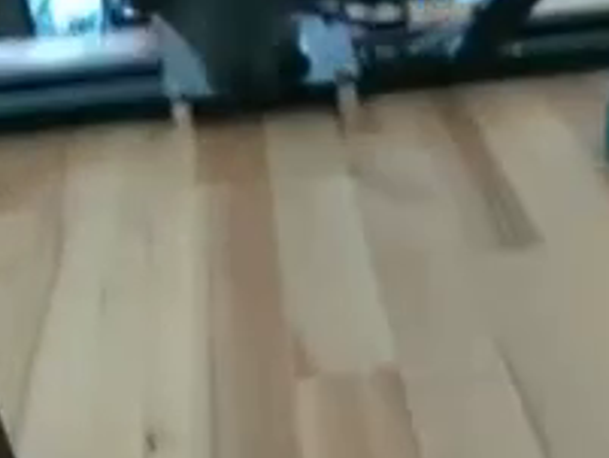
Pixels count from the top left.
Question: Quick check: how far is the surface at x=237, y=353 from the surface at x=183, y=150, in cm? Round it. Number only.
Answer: 22

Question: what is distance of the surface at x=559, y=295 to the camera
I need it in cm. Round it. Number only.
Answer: 44

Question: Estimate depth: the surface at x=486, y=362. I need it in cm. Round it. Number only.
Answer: 40

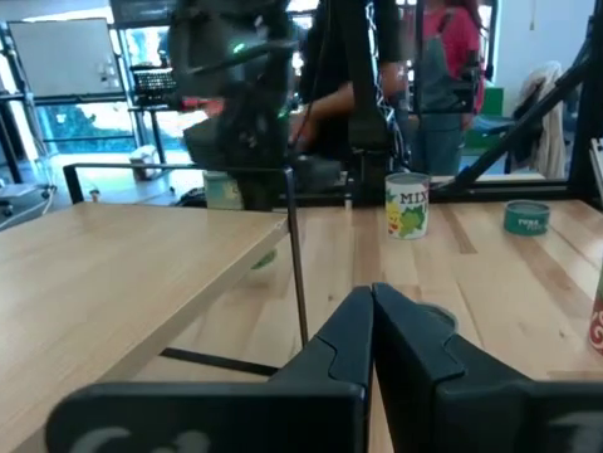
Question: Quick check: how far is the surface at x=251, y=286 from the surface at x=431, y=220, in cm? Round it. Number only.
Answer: 32

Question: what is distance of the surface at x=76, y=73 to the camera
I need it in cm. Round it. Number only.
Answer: 401

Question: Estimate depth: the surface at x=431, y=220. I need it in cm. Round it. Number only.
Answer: 65

